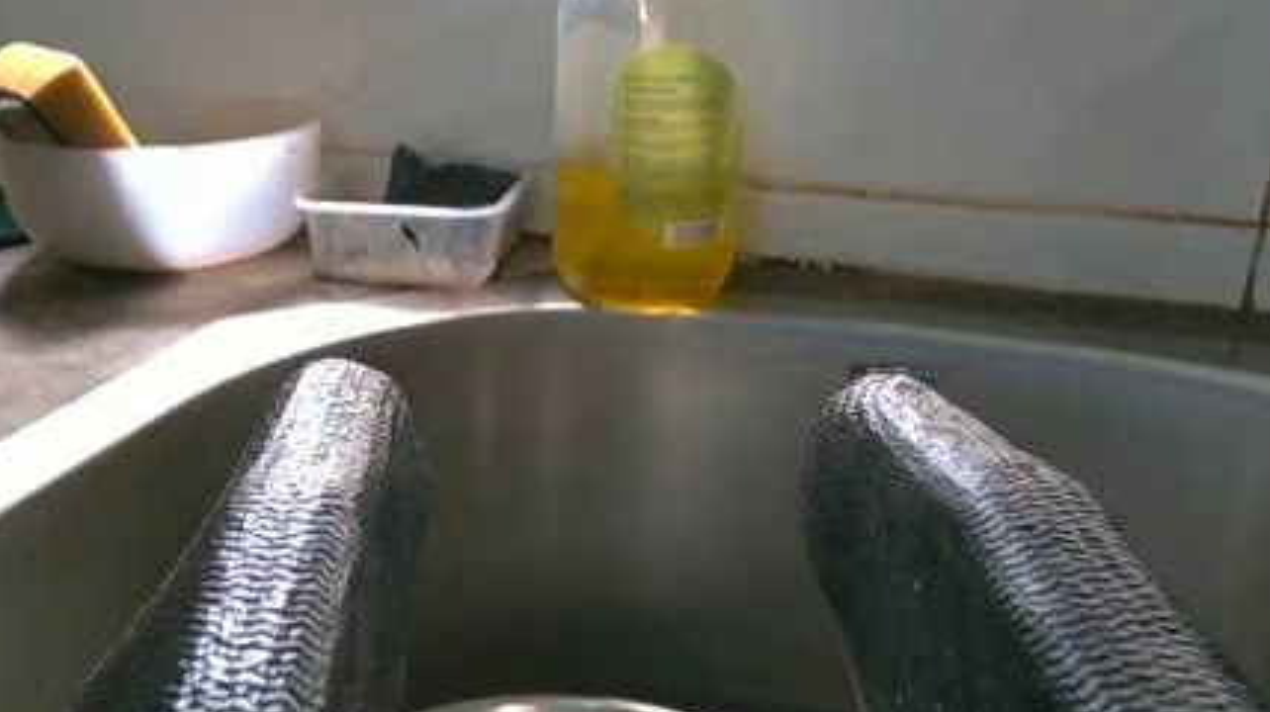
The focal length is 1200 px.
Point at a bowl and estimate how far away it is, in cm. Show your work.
Location: (203, 197)
Opposite edges: (16, 219), (317, 165)
Size in the image = √((317 − 16)² + (219 − 165)²) = 306 px
Real size ≈ 12.2 cm
Depth = focal length × real size / size in the image = 1200 × 12.2 / 306 = 47.8 cm
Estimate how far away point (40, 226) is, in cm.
47.7
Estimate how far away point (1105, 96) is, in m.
0.429
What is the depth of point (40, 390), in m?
0.368
